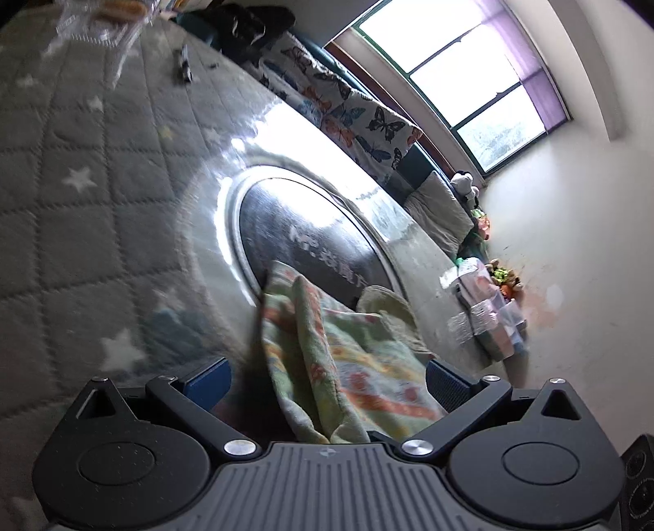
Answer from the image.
> Estimate how far the spot at pixel (148, 507) lies from the spot at pixel (234, 266) in the physical scene.
A: 39.9 cm
B: 57.4 cm
C: 27.7 cm
D: 19.2 cm
D
> Do you think the spot at pixel (234, 266) or the spot at pixel (244, 398) is closer to the camera?
A: the spot at pixel (234, 266)
B: the spot at pixel (244, 398)
B
> Depth of the spot at pixel (518, 344) from the viewer?
A: 63.7 cm
B: 262.7 cm
C: 102.1 cm
D: 163.8 cm
D
> What depth does the camera see the spot at pixel (547, 143) at?
A: 386.7 cm
B: 140.8 cm
C: 233.3 cm
C
> Report the depth value at the spot at pixel (432, 300).
A: 22.7 cm
B: 10.7 cm
C: 5.0 cm
D: 48.3 cm
D
